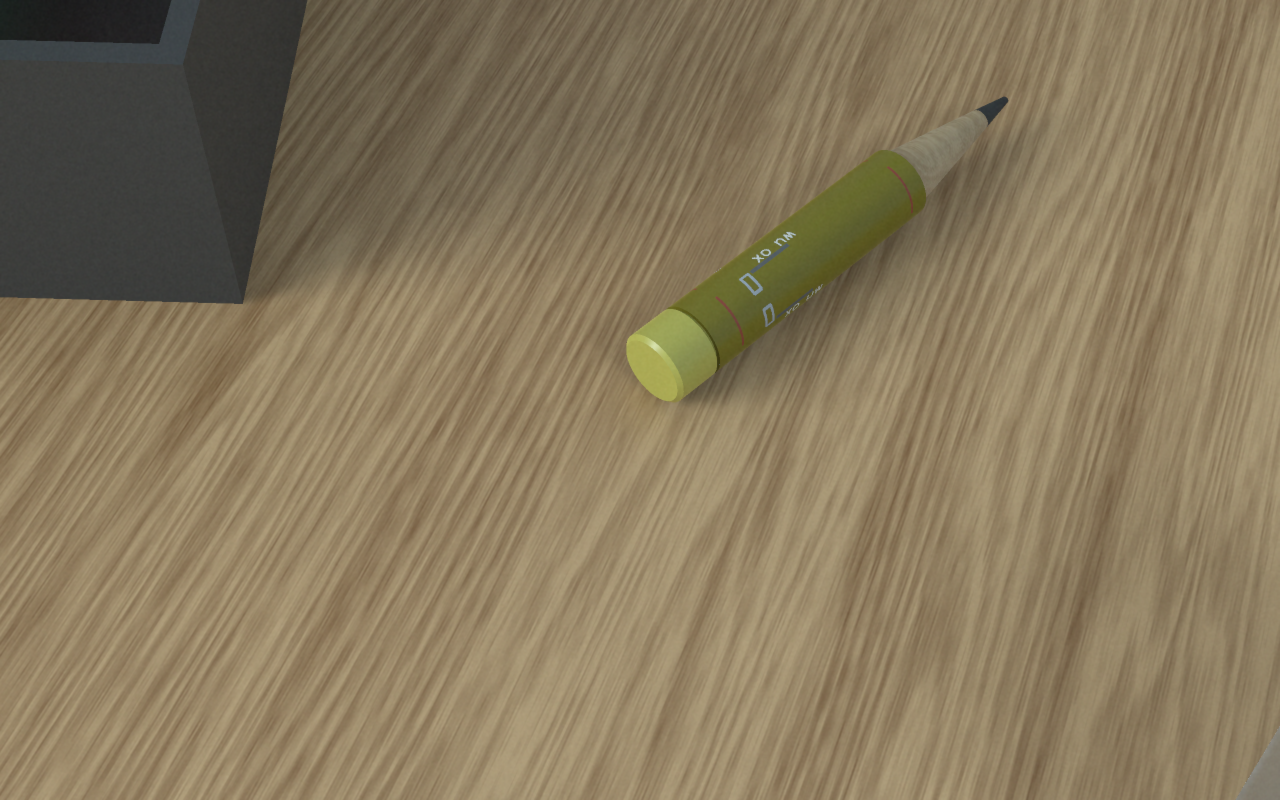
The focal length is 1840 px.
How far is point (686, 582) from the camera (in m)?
0.389
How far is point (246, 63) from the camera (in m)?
0.431
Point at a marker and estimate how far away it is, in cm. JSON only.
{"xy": [796, 259], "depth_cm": 42.2}
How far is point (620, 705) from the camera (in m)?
0.371
